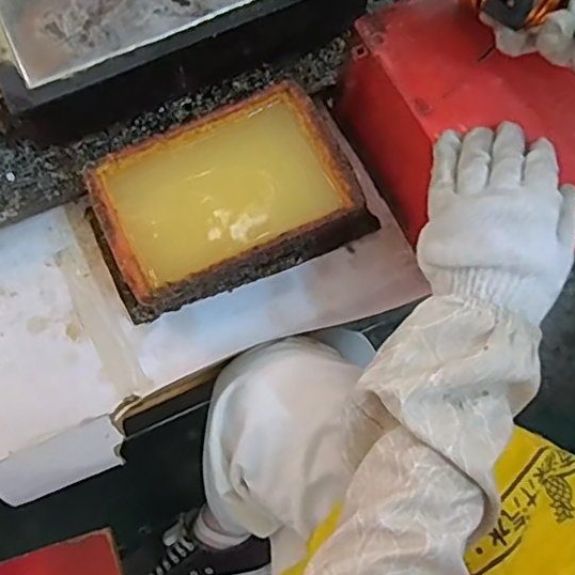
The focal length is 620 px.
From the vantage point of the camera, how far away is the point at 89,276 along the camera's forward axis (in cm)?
53.6

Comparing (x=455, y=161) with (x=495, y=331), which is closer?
(x=495, y=331)

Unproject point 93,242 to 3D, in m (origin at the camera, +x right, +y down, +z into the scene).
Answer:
(-0.174, -0.041, 0.544)

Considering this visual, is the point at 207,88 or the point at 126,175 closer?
the point at 126,175

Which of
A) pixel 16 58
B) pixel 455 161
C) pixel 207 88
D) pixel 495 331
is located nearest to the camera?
pixel 495 331

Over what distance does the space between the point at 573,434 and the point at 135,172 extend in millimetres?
1147

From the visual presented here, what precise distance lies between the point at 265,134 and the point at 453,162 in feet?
0.53

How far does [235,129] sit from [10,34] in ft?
0.69

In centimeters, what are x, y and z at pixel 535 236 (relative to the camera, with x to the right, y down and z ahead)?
(14.9, -3.1, 39.3)

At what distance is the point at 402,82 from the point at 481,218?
0.471ft

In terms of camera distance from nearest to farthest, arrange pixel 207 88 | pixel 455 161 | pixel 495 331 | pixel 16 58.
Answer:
1. pixel 495 331
2. pixel 455 161
3. pixel 16 58
4. pixel 207 88

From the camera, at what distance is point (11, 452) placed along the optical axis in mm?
495

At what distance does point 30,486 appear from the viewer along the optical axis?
50.2 cm

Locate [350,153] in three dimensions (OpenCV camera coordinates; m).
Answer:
(0.058, -0.129, 0.600)

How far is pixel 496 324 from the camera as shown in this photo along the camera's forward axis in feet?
1.24

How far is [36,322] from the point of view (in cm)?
52.4

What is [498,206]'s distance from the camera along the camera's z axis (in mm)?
400

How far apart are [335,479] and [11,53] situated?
0.43 meters

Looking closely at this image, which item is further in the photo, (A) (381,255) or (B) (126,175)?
(A) (381,255)

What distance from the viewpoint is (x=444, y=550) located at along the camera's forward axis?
0.34 metres

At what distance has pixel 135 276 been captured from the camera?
0.47 meters

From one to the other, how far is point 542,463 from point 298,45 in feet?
1.37

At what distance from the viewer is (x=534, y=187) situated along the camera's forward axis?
40.8cm
